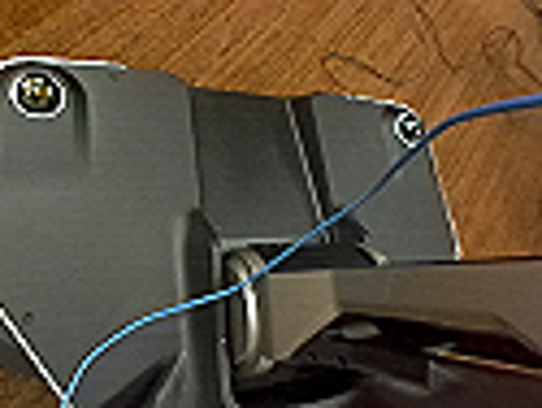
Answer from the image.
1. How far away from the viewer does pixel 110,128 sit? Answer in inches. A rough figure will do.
Roughly 17 inches.
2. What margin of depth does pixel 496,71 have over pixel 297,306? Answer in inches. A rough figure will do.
Roughly 40 inches.
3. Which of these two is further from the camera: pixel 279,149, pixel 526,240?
Pixel 526,240.
